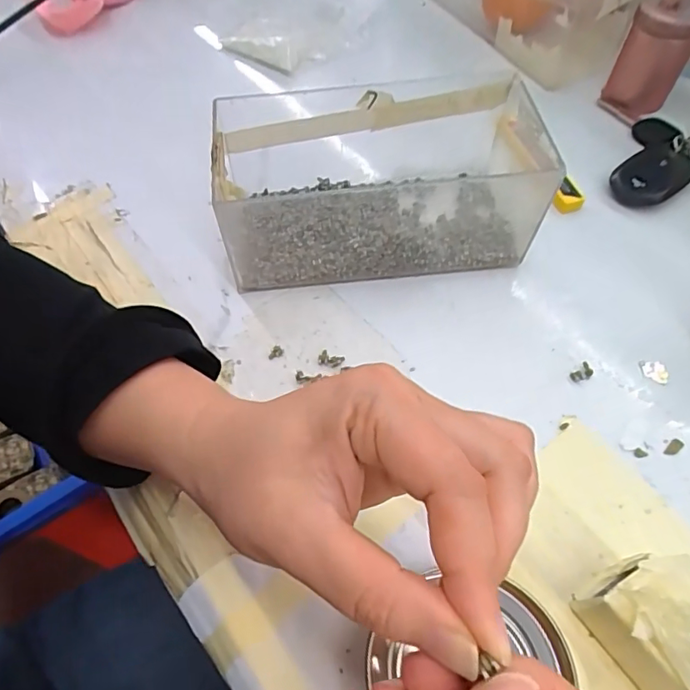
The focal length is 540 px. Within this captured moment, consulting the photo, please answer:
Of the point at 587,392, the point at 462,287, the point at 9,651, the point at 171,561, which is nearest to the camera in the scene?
the point at 171,561

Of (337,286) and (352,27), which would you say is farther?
(352,27)

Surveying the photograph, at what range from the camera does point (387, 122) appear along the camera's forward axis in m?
0.338

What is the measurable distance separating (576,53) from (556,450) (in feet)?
1.009

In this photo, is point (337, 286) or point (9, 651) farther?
point (9, 651)

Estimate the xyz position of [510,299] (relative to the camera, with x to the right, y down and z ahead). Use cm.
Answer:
(9.5, -2.6, 32.2)

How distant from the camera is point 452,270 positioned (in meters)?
0.331

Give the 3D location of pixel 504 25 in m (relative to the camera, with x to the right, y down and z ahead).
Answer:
(0.125, -0.253, 0.445)

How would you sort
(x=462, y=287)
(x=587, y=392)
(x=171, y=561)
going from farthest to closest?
(x=462, y=287)
(x=587, y=392)
(x=171, y=561)

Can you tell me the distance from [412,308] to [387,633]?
208 millimetres

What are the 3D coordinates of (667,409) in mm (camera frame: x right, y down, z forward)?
(165, 34, 287)

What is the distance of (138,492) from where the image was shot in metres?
0.250

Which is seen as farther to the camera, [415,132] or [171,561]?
[415,132]

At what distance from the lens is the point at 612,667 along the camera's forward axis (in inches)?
8.66

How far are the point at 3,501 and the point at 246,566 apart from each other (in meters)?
0.419

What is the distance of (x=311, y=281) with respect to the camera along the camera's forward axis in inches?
12.76

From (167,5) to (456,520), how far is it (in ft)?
1.916

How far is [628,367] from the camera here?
0.301m

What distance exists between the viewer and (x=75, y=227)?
13.89 inches

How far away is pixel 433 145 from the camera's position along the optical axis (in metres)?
0.356

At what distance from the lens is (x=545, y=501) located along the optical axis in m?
0.258

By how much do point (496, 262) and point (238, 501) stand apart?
0.753ft

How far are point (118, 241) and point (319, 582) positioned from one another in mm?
276
